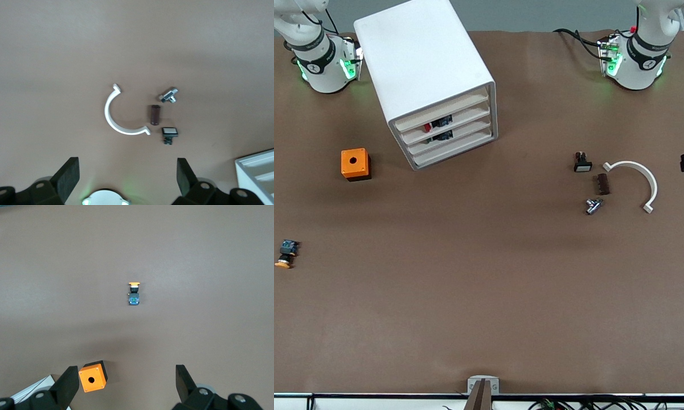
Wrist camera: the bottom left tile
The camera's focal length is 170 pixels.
The approach depth from the fingertips to the yellow-capped button located at (134,294) is about forty-one centimetres.
Lining the jaws up with the yellow-capped button located at (134,294) requires a translation of zero centimetres right and six centimetres up.
